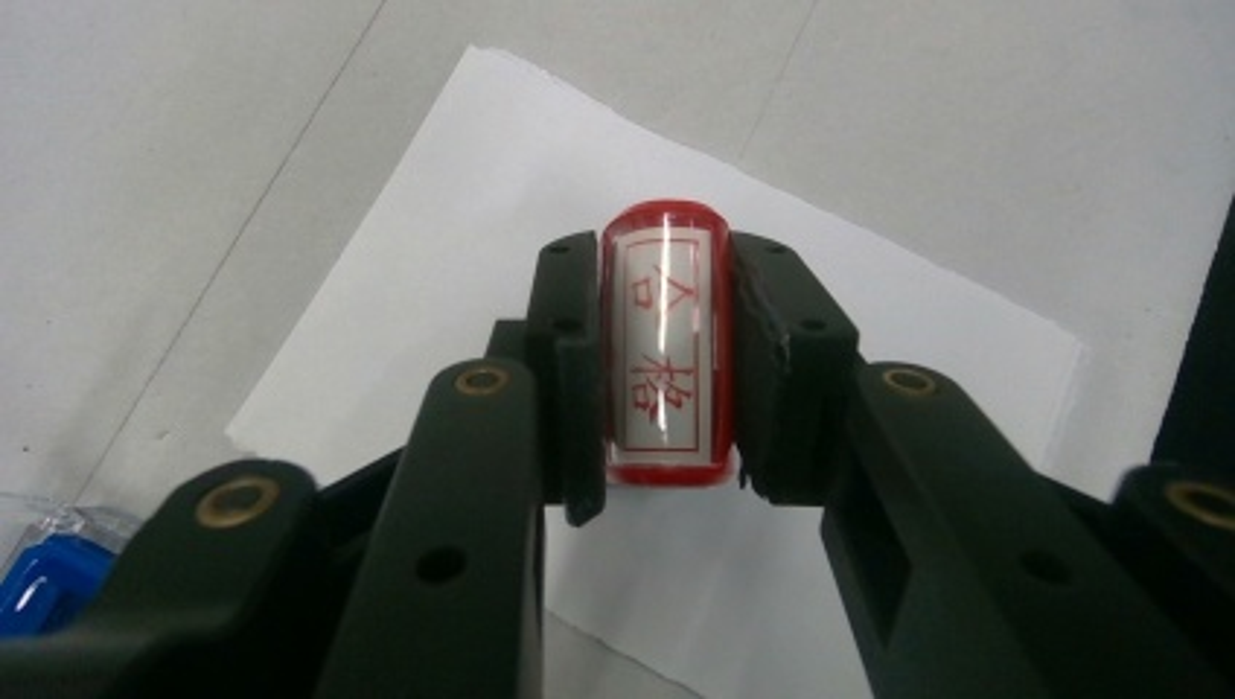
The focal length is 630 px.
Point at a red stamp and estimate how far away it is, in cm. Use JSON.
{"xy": [665, 350], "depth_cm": 10.3}
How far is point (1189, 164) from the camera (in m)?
0.15
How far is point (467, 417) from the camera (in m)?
0.07
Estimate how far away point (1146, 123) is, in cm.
15.1
